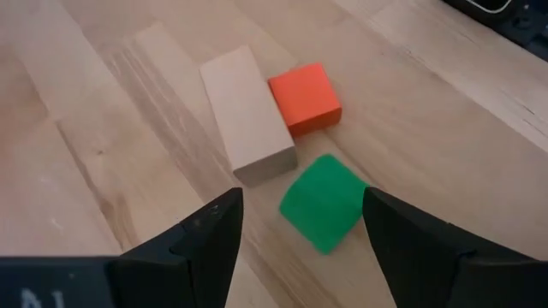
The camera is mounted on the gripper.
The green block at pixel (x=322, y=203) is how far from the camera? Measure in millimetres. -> 112 mm
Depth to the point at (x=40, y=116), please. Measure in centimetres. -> 18.0 cm
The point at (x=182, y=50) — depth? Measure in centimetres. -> 18.0 cm
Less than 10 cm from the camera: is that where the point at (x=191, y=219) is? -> yes
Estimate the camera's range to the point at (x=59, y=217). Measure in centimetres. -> 15.2 cm
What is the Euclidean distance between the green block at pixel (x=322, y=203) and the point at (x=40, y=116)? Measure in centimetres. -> 19.1 cm
